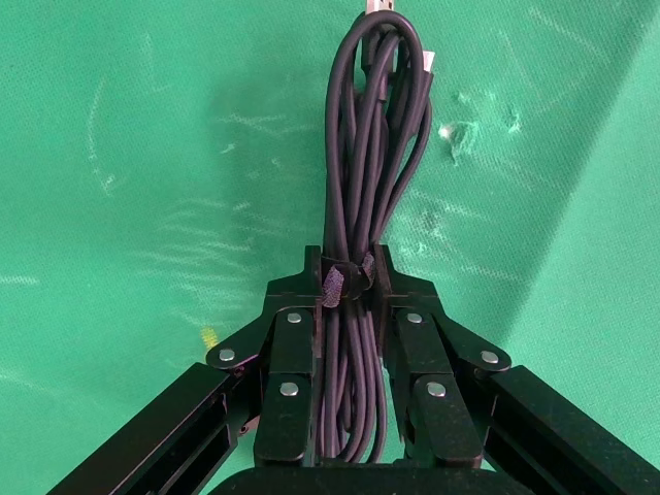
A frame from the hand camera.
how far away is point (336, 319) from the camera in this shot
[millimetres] 152 mm
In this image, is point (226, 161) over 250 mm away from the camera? nope
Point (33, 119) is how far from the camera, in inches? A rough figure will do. 6 in
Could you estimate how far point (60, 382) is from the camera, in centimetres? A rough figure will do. 18 cm
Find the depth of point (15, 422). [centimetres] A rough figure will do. 18 cm
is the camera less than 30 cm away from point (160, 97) yep
